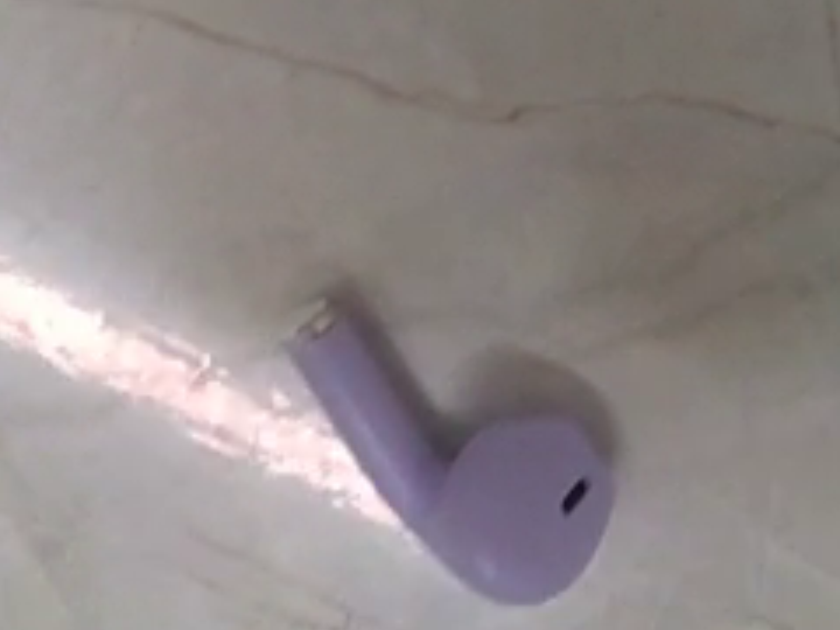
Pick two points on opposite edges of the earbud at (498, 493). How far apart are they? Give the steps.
Physical size ≈ 2.9 cm
Edge pixels: (316, 402), (598, 543)
Apparent size = √((598 - 316)² + (543 - 402)²) = 315 px
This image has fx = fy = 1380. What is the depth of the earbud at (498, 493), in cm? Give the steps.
Depth = focal length × physical size / apparent size = 1380 × 2.9 / 315 = 12.7 cm
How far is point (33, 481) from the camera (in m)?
0.132
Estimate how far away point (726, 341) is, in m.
0.118
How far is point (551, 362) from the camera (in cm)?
12.1
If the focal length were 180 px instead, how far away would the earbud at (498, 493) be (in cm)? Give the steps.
Depth = focal length × physical size / apparent size = 180 × 2.9 / 315 = 1.7 cm
